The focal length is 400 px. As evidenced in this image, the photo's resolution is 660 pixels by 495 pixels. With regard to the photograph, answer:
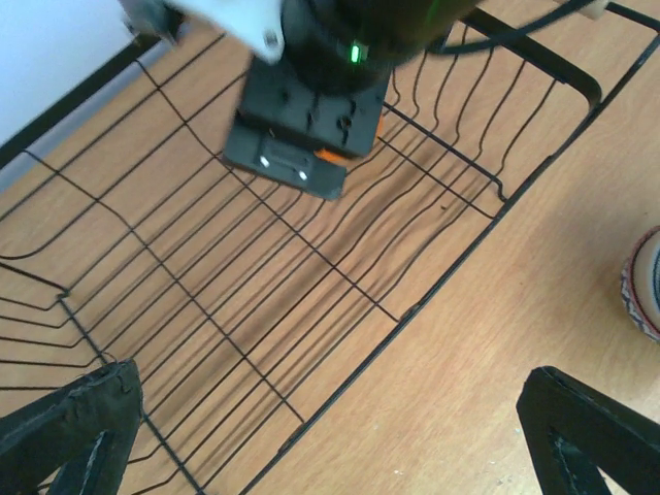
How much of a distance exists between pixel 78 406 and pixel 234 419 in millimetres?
324

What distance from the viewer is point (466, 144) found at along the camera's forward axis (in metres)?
0.43

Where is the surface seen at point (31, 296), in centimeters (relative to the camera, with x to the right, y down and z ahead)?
(-32.0, 5.6, 43.3)

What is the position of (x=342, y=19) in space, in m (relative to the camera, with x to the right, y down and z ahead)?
(0.006, -0.078, 0.138)

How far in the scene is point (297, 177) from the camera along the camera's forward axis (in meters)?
0.20

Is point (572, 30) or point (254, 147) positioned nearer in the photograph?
point (254, 147)

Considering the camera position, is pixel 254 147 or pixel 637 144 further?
pixel 637 144

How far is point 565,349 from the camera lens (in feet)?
1.16

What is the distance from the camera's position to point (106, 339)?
15.97 inches

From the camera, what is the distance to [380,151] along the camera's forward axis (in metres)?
0.44

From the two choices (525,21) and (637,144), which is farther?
(525,21)

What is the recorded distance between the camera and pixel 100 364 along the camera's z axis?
15.69 inches

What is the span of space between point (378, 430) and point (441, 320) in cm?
11.3

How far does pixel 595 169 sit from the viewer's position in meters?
0.41

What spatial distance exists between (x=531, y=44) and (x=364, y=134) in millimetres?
175

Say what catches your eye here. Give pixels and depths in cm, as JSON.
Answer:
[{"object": "patterned bowl", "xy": [645, 284], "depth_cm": 30.1}]

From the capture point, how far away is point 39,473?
0.06 metres

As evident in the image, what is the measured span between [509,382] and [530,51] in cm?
26.6
